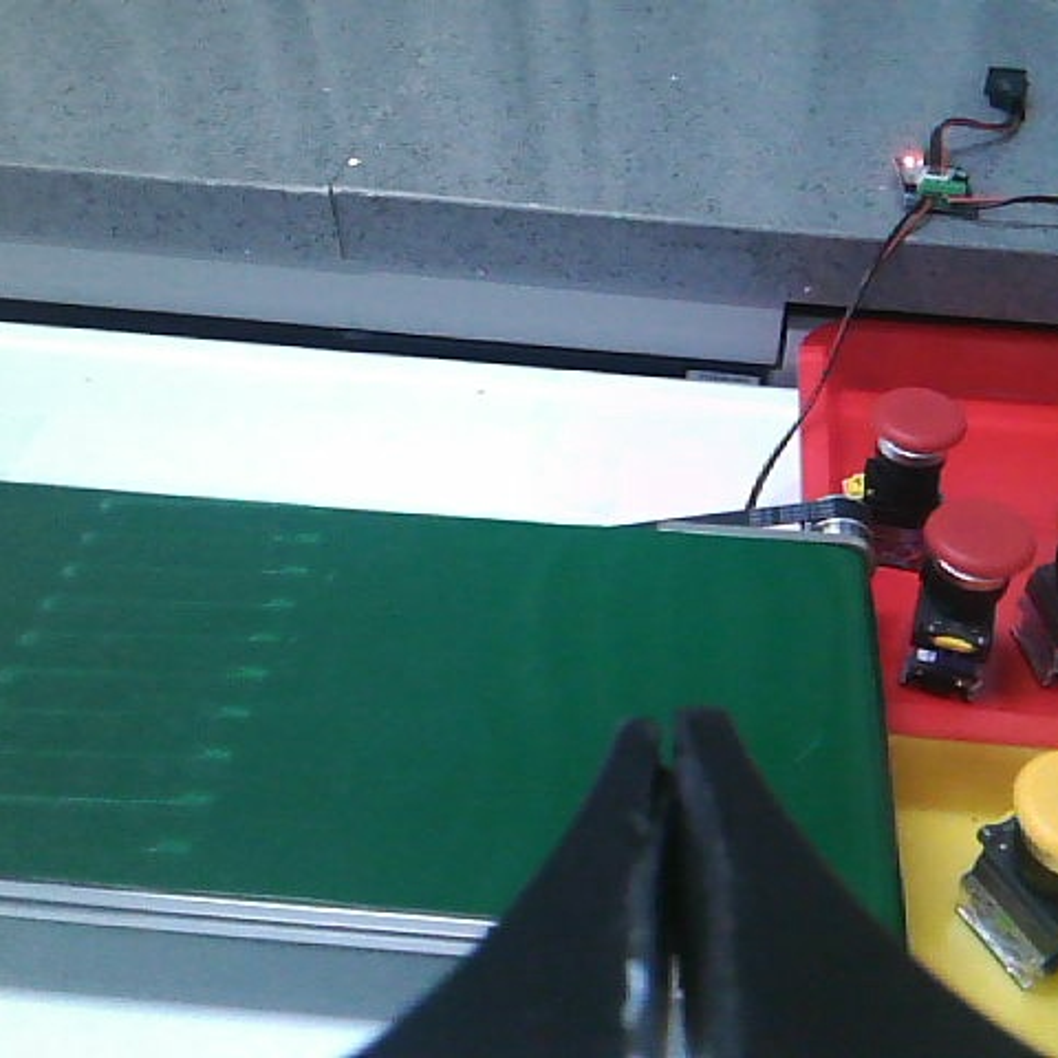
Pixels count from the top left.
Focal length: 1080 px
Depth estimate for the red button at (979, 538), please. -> Its depth is about 38.2 cm.
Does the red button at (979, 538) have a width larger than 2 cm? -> yep
